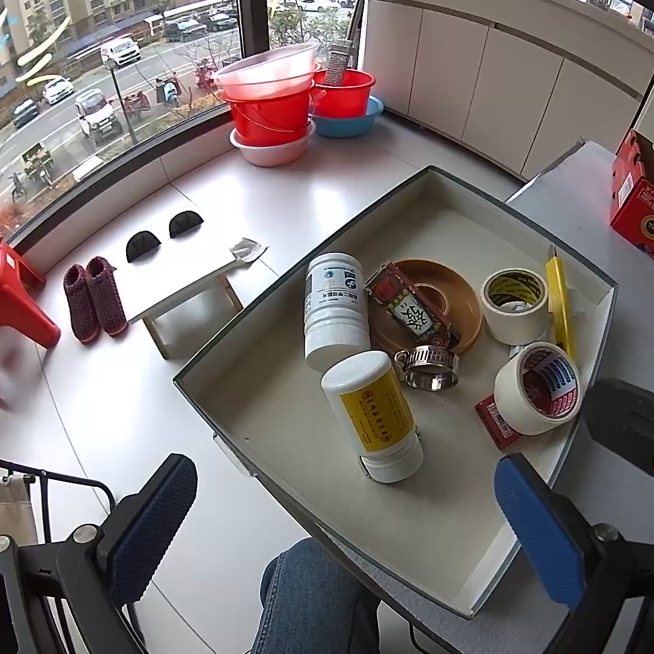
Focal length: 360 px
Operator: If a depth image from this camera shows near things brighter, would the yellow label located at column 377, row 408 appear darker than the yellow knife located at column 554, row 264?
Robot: No.
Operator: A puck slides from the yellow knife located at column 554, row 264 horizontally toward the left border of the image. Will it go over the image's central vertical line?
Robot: Yes.
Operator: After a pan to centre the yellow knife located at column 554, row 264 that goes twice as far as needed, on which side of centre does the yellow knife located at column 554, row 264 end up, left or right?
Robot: Left.
